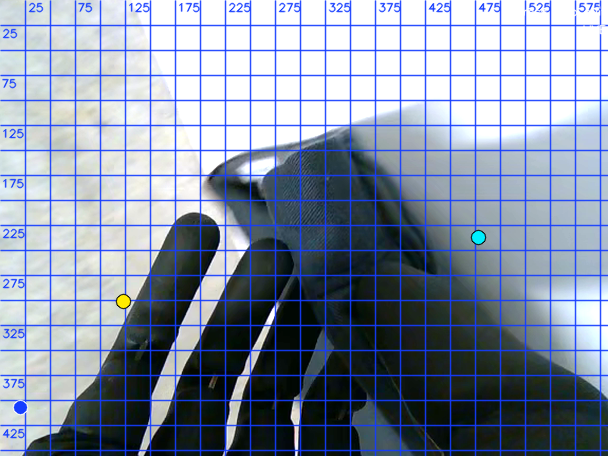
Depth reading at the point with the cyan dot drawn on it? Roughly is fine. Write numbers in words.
Twenty centimetres.
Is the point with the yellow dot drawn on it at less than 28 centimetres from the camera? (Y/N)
N.
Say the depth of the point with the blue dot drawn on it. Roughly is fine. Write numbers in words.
Forty-nine centimetres.
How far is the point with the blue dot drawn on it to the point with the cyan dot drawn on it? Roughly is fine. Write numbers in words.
Fifty-four centimetres.
